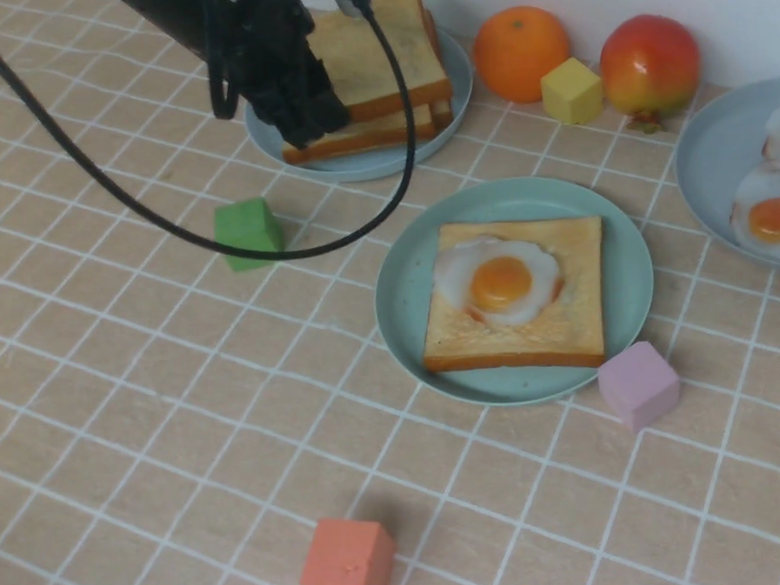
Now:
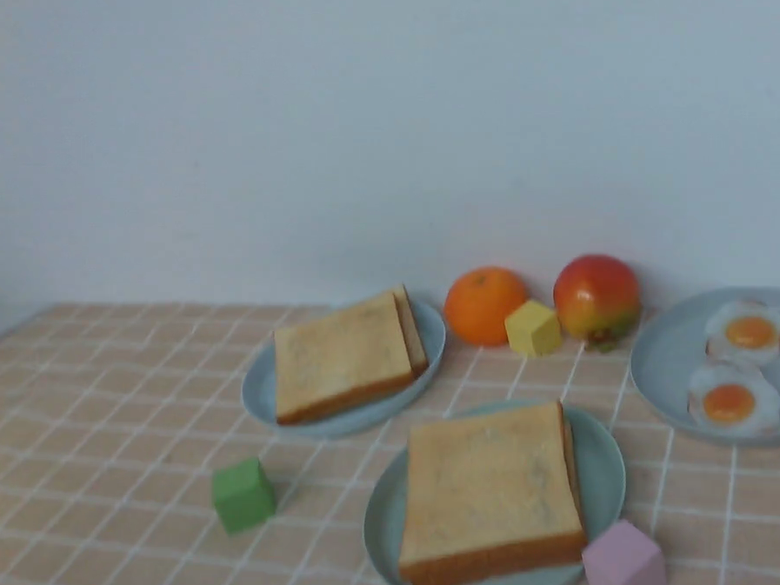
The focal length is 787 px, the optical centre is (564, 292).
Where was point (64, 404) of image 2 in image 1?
[54, 90]
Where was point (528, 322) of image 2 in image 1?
[567, 86]
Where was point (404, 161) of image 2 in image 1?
out of view
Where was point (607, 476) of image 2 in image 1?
[633, 282]
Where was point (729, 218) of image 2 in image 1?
out of view
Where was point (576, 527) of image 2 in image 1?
[597, 346]
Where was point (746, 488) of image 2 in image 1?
[777, 319]
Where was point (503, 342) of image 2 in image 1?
[535, 101]
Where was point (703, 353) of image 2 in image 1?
[759, 154]
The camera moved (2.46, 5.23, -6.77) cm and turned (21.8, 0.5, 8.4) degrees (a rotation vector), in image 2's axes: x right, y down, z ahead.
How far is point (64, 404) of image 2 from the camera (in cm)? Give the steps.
Match in image 1: (54, 90)
Lens distortion: small
Corrected for the turn = (54, 90) rotated by (-21.8, -0.5, -8.4) degrees = (45, 470)
Parallax in y = 470 - 404 = 66 px
Pixels from centre = 470 - 292 = 178 px
Depth = (focal length * move down - pixels from centre * move ahead) / parallax = (787 * 5.23 - 178 * (-6.77)) / 66 = (4116.01 - (-1205.06)) / 66 = 5321.07 / 66 = 80.6 cm
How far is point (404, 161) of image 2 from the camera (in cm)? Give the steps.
Match in image 1: out of view, so can't triangulate
Depth ~ 72.8 cm
